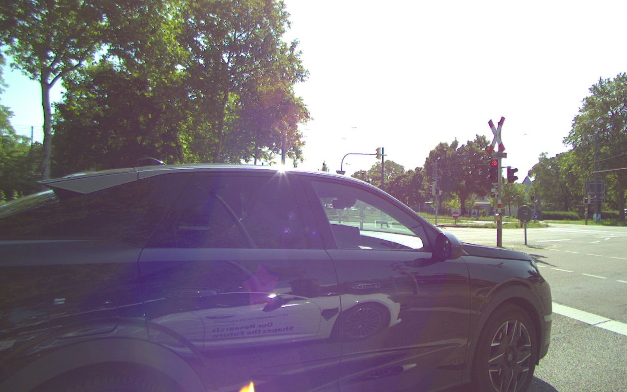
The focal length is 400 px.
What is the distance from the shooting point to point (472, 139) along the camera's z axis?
219 feet

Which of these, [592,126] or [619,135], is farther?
[592,126]

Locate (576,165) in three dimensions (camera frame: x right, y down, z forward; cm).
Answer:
(3434, -381, 5434)

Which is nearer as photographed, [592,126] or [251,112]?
[251,112]

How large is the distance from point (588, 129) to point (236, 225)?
61.4 meters

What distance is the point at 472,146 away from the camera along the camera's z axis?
208ft

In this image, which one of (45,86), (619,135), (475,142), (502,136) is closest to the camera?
(502,136)

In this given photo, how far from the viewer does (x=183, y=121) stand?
84.6ft

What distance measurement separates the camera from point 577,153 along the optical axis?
185ft

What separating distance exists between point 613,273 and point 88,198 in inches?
401

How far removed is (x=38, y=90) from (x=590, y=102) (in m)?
59.8

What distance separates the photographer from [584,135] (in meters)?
54.8

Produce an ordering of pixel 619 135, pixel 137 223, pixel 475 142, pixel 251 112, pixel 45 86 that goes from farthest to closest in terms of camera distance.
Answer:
pixel 475 142 > pixel 619 135 > pixel 251 112 > pixel 45 86 > pixel 137 223

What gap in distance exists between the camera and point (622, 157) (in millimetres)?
48409

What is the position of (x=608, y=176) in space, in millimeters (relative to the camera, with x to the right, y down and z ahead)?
(40907, -2595, 58048)

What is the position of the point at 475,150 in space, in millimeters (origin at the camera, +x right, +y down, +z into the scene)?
(25114, -6780, 64037)

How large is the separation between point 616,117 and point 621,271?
183 feet

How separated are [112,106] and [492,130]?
21.1m

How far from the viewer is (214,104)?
19.3 metres

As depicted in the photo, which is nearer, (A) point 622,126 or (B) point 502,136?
(B) point 502,136

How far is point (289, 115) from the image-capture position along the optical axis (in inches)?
816

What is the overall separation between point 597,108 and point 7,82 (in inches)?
2423

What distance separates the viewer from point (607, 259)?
1089cm
